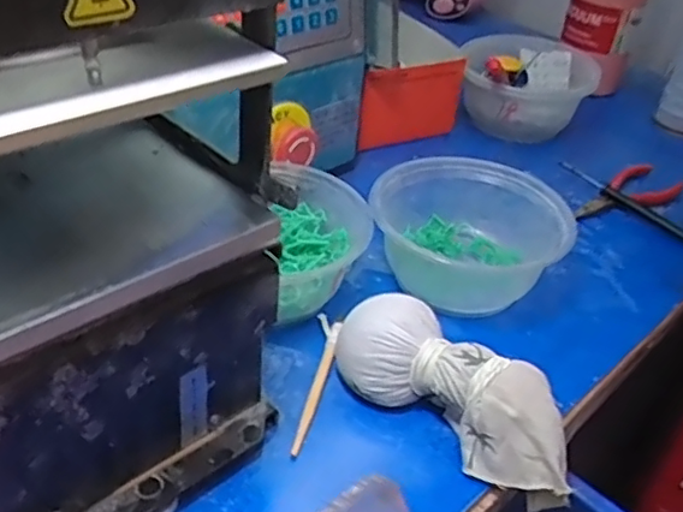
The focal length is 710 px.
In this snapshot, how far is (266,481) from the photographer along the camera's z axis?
0.366 metres

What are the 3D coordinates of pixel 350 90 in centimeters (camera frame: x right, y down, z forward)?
(0.7, -13.1, 56.2)

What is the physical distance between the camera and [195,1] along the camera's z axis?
0.745 ft

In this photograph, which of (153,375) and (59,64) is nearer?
(59,64)

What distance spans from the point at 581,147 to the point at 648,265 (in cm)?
20.1

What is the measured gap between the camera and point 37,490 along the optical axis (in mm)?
299

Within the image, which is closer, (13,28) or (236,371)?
(13,28)

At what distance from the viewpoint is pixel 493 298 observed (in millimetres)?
464

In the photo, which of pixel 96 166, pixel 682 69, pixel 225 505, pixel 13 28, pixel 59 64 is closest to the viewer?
pixel 13 28

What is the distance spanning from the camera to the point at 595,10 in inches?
29.00

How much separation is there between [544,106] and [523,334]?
28.1 cm

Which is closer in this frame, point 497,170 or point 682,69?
point 497,170

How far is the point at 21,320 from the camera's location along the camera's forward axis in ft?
0.768

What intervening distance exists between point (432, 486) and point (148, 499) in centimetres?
14.3

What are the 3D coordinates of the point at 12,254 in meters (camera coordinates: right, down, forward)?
(-0.122, -0.001, 0.263)

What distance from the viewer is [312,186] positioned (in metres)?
0.501

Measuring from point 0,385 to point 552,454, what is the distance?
0.260m

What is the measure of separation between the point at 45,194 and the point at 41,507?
135mm

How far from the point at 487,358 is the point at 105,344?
20.2 cm

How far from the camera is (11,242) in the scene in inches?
10.58

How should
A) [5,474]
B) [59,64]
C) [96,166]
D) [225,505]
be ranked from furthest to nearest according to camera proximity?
[225,505] → [96,166] → [5,474] → [59,64]

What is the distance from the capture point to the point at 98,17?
0.205 meters

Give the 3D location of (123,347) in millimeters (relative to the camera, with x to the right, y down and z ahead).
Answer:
(-87, 37, 284)
